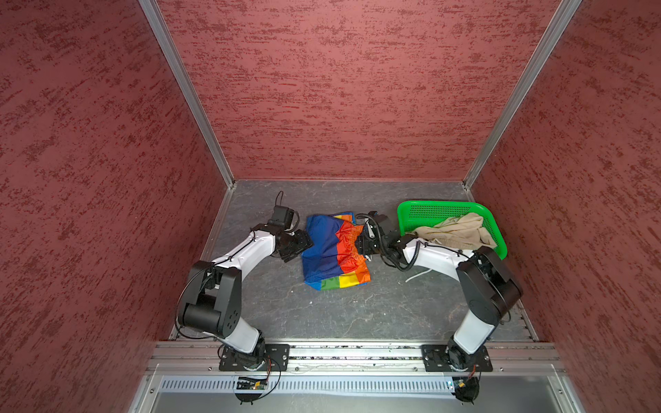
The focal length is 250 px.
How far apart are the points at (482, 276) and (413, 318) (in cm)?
42.7
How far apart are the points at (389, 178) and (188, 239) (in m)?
0.929
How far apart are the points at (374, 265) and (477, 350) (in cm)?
41.0
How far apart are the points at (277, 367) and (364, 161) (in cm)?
86.9
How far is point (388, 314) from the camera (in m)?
0.843
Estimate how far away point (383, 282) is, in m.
0.915
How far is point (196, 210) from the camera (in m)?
0.996
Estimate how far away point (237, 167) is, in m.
1.217
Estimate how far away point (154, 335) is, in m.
0.765
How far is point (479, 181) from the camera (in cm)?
120.8
